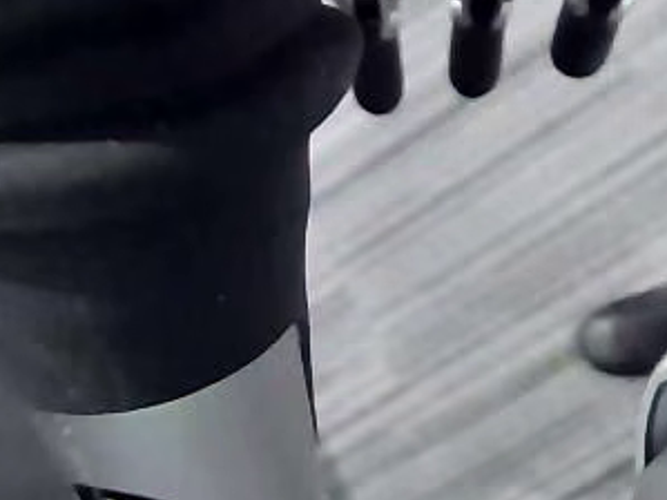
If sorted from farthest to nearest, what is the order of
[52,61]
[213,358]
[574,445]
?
[574,445]
[213,358]
[52,61]

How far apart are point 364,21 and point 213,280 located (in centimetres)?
9.3

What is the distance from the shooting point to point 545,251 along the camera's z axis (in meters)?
0.55

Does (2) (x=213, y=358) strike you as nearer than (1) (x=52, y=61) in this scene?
No

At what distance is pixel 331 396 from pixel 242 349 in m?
0.57

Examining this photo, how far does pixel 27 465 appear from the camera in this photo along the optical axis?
0.38 metres

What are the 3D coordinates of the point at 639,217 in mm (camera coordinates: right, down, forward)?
(252, -26, 525)

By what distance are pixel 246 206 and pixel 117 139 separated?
0.01 metres

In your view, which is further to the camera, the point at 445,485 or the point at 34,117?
the point at 445,485

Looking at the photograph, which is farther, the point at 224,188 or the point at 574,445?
the point at 574,445

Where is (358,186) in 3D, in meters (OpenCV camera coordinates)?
(0.024, -0.061, 0.635)

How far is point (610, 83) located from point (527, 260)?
17.0 centimetres

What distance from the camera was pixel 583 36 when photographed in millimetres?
146

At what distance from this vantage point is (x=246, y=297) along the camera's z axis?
0.07 metres

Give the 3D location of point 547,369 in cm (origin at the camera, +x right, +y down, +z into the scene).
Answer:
(17.6, 9.7, 54.3)

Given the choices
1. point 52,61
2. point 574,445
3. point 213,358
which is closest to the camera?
point 52,61

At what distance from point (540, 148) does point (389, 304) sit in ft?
0.64

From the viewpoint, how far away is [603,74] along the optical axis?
54.9 cm

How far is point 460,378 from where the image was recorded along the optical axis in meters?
0.57

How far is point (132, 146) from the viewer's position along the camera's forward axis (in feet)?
0.18

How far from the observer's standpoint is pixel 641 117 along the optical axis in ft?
1.74

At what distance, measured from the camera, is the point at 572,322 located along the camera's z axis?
1.768ft

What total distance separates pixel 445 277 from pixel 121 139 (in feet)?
1.80
